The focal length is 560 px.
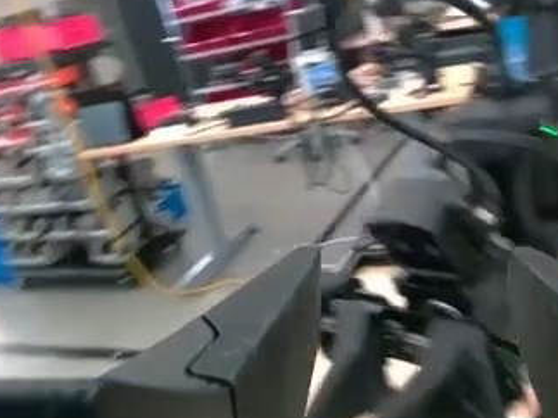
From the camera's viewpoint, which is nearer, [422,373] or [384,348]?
[422,373]

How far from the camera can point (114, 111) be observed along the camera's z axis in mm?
2662

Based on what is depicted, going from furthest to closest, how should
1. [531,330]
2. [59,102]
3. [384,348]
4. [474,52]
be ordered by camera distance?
[59,102], [474,52], [384,348], [531,330]

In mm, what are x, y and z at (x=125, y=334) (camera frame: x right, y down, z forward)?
(-680, 564, 2703)

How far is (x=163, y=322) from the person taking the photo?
270.3 centimetres

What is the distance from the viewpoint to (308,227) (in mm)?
3262

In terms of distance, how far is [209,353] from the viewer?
0.226 feet

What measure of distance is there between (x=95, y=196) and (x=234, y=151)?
250.4cm

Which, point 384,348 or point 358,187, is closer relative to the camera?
point 384,348

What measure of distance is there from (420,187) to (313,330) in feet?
0.597

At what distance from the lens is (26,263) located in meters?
3.485

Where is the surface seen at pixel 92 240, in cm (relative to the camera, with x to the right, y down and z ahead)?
(-95.9, 16.2, 313.3)

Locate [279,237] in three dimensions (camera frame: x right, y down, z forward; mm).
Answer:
(13, 159, 3241)

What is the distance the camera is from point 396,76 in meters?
2.297

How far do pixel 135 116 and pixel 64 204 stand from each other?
693mm

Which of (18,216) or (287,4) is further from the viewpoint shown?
(287,4)

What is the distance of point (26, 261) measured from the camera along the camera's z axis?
11.426 feet

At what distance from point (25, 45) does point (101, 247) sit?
1.064m

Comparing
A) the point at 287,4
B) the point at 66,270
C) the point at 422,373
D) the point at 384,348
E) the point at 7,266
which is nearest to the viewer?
the point at 422,373

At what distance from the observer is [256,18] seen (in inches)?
197.74

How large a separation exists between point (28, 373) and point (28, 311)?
690 mm

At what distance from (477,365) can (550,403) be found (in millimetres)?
162

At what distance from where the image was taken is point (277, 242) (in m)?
3.171
